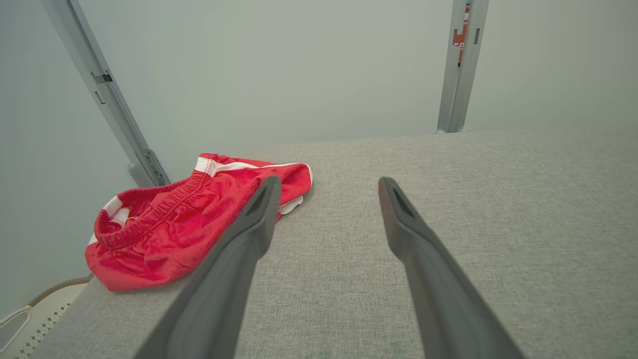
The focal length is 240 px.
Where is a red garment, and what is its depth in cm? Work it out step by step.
Pixel: (160, 223)
Opposite edges: (88, 265), (300, 163)
Span in the image = sqrt((300 - 88)^2 + (265 - 163)^2) = 235 px
True span ≈ 24.6 cm
Depth = focal length * true span / span in the image = 240 * 24.6 / 235 = 25.1 cm
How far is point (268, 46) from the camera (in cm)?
62.6
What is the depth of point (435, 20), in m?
0.56
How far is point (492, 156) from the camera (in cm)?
32.5
